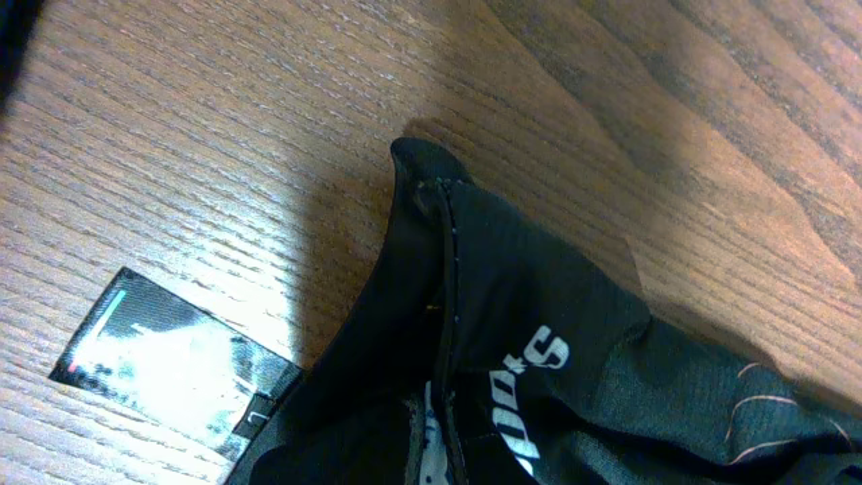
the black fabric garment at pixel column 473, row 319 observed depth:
107 millimetres
